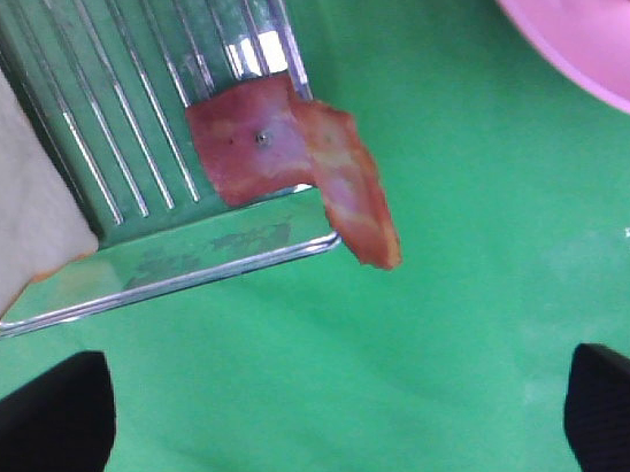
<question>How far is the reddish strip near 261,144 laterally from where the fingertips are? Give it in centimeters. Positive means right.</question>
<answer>-2.8</answer>
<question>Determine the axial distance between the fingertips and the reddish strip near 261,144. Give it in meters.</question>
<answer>0.111</answer>
